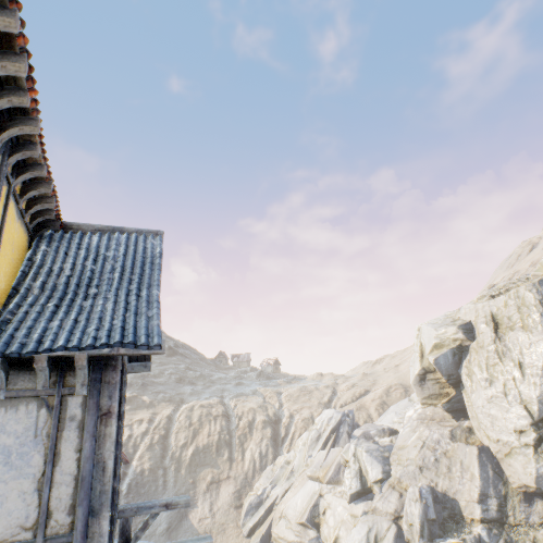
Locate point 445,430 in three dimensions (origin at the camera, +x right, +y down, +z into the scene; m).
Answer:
(15.38, 14.09, 31.40)

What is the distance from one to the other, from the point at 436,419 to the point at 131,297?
35664mm

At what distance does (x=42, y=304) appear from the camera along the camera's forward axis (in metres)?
5.55

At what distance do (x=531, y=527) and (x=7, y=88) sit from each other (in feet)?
109

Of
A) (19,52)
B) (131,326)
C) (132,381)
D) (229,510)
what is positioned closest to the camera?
(19,52)

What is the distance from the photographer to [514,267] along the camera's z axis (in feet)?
265

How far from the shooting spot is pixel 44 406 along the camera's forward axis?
4.81 meters

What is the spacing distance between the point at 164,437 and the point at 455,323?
42814mm

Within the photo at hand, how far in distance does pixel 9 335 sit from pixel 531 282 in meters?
36.2

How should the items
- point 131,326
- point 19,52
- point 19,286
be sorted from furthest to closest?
1. point 19,286
2. point 131,326
3. point 19,52

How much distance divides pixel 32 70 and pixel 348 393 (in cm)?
6540

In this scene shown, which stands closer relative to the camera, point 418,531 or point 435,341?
point 418,531

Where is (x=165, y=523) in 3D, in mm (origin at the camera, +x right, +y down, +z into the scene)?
(-11143, 26416, 36450)

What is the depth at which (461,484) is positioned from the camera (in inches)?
1063

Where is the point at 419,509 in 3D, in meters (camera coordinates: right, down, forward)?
(10.86, 17.58, 26.12)

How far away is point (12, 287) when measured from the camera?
5.68 meters

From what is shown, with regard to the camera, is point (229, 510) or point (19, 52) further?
point (229, 510)

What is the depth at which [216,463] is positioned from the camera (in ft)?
152

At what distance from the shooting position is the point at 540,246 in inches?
3079

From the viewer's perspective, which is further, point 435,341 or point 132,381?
point 132,381

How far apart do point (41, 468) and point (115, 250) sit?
405 cm

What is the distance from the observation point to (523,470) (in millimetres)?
24374

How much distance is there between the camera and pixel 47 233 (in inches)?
288
